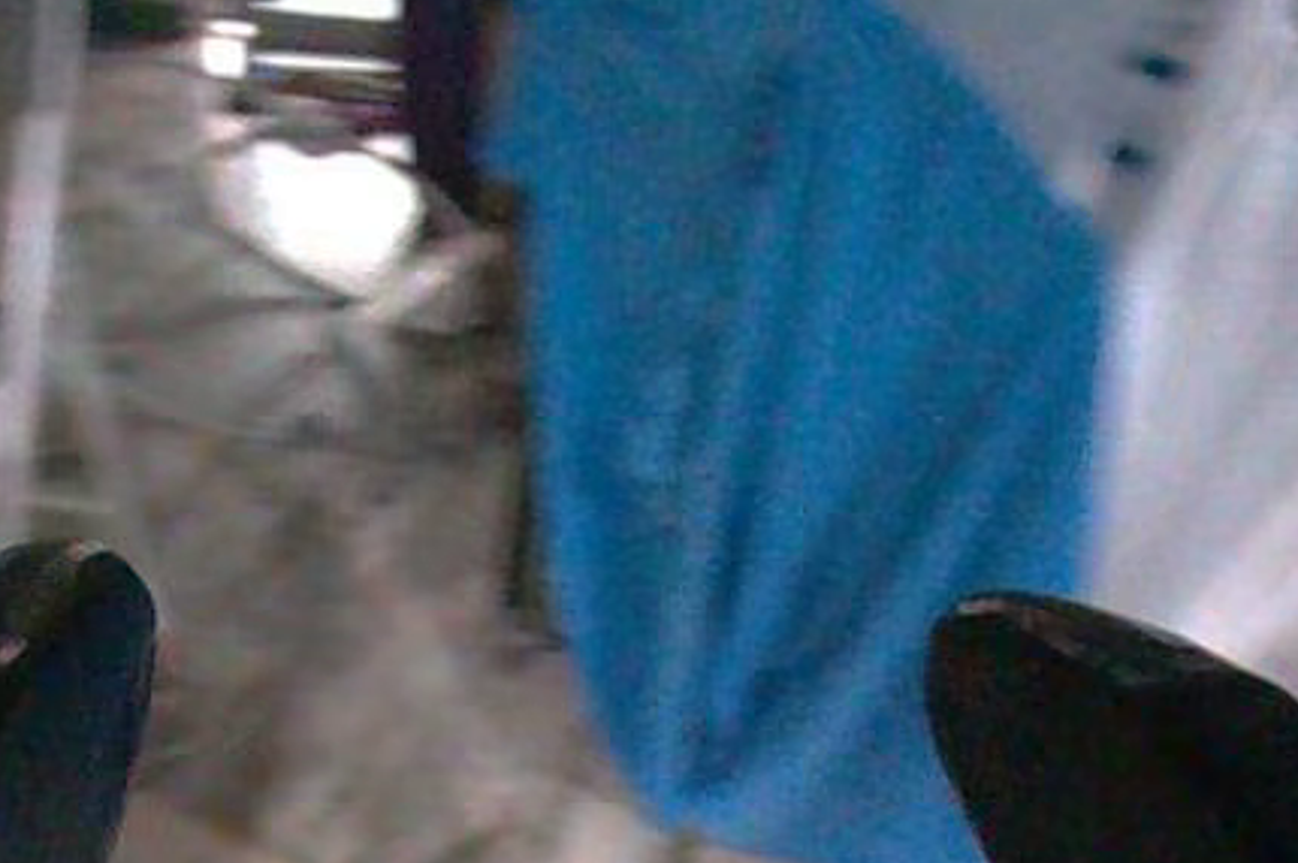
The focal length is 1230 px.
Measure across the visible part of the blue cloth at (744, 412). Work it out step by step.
Real size ≈ 30.9 cm
Edges: (539, 427), (1090, 388)
Apparent size = √((1090 − 539)² + (427 − 388)²) = 552 px
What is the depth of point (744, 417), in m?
0.662
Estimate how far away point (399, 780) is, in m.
1.108
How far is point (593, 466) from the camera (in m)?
0.745
